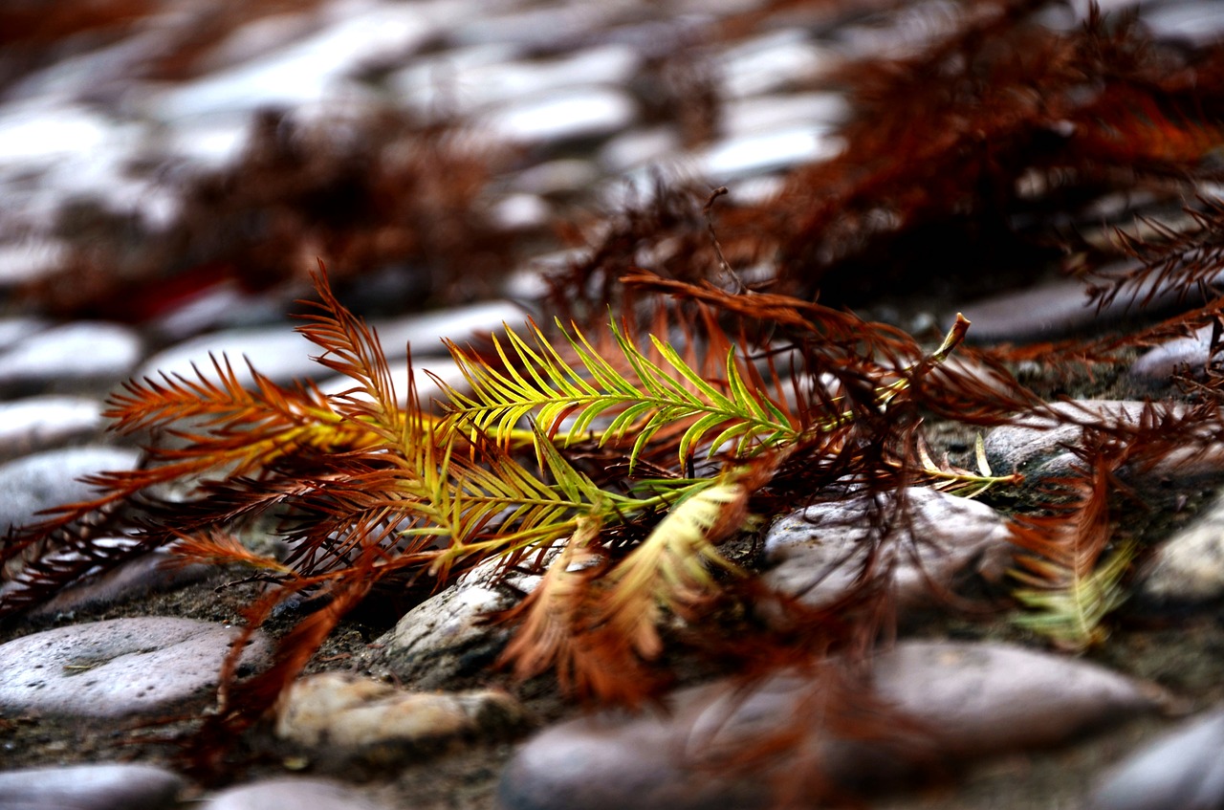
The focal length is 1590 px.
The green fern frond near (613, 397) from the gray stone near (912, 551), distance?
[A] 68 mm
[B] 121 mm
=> [A]
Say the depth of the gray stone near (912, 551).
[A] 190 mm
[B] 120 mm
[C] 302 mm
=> [C]
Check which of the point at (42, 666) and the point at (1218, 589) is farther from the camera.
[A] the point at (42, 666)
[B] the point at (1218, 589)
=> [A]
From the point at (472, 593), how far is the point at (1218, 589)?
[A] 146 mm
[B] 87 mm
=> [A]
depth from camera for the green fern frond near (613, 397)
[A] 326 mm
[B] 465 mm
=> [A]
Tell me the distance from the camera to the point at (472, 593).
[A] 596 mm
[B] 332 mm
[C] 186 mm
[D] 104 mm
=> [B]
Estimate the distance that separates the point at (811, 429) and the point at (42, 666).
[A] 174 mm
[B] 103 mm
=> [A]
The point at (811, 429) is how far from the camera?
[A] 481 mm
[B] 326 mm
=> [B]
